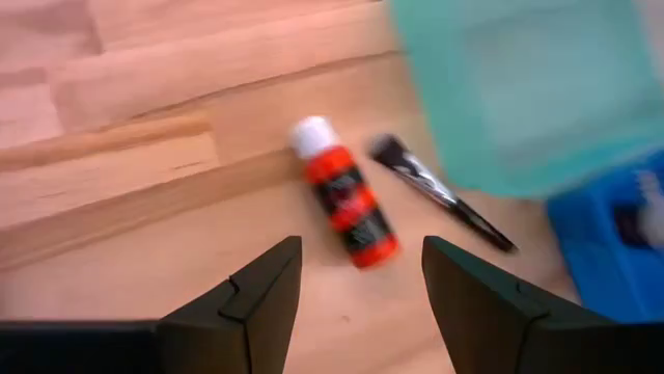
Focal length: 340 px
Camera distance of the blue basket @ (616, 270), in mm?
220 millimeters.
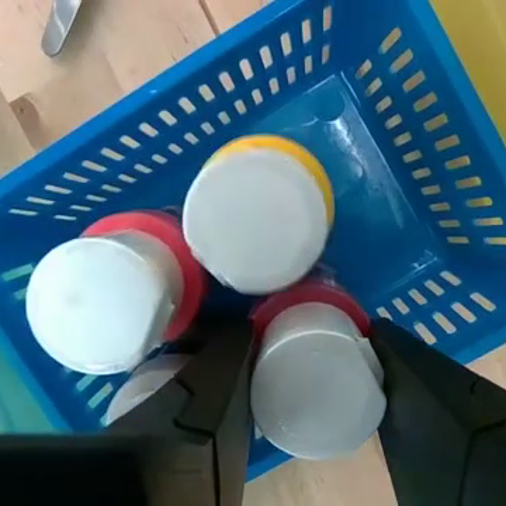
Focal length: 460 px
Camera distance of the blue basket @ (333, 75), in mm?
172 millimeters.
